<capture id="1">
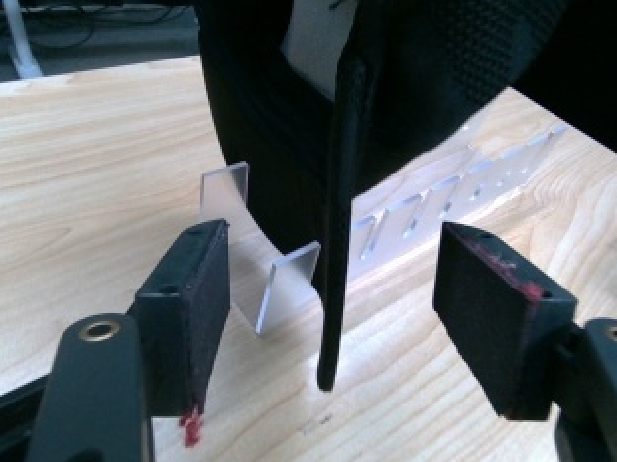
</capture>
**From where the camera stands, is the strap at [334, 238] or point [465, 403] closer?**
The strap at [334, 238]

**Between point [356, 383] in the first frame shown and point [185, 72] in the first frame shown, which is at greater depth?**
Point [185, 72] in the first frame shown

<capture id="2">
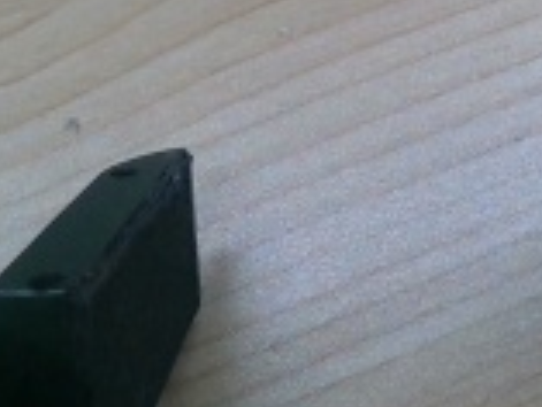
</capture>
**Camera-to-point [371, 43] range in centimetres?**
12.8 centimeters

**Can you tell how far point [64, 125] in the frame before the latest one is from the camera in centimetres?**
32.2 centimeters

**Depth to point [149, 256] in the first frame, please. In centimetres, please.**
26.1 centimeters

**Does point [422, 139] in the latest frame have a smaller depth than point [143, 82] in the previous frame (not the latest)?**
Yep

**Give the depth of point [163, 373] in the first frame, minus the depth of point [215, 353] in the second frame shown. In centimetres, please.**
-3.4 centimeters

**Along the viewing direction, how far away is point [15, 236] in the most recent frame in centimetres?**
11.9 centimeters

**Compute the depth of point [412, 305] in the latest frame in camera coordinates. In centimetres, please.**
10.7 centimeters

